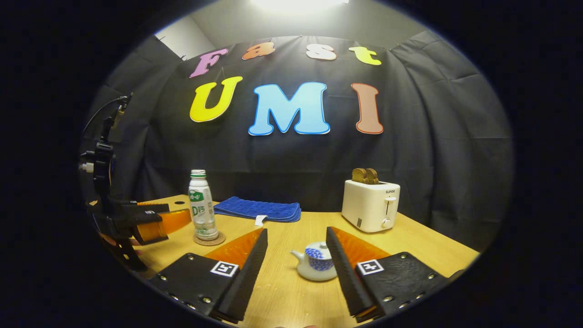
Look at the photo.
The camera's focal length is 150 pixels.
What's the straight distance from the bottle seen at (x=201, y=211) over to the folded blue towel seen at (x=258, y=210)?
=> 10.6 inches.
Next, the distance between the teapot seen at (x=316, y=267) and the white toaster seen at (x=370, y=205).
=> 9.8 inches.
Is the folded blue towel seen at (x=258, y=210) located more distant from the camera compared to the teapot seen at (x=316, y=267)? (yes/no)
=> Yes.
